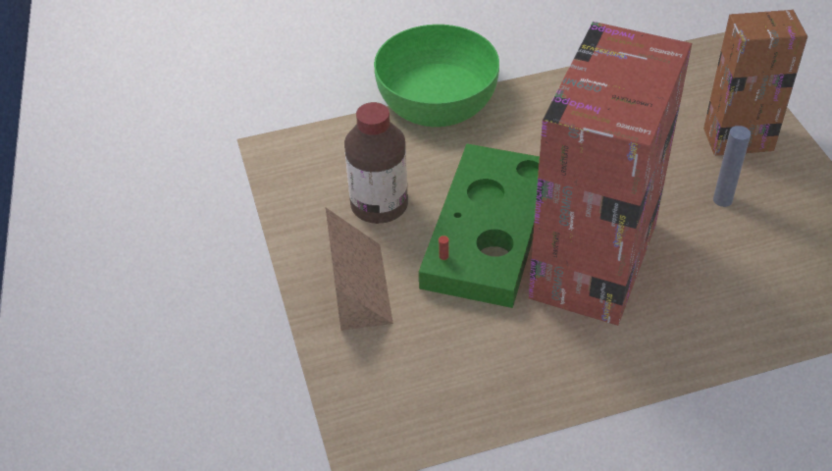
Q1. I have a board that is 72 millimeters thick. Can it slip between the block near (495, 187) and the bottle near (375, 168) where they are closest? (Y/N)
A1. N

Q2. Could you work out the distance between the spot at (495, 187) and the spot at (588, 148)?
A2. approximately 236 millimeters

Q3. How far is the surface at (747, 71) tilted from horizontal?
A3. approximately 90°

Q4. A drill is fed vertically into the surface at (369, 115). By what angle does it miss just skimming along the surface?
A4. approximately 90°

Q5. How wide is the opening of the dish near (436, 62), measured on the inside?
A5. approximately 127 millimeters

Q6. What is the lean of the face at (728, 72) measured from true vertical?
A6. approximately 0°

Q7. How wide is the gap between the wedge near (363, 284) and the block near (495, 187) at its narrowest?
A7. approximately 28 millimeters

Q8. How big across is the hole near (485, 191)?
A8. approximately 36 millimeters

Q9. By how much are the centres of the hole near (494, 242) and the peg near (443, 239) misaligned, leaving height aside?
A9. approximately 49 millimeters

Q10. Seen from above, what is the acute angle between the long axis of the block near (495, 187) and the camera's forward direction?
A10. approximately 18°

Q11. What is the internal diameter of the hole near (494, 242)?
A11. approximately 34 millimeters

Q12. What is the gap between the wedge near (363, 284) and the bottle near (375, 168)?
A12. approximately 27 millimeters

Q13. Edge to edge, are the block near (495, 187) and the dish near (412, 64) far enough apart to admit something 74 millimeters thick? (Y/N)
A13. N

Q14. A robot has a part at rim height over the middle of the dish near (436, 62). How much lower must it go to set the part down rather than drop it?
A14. approximately 43 millimeters

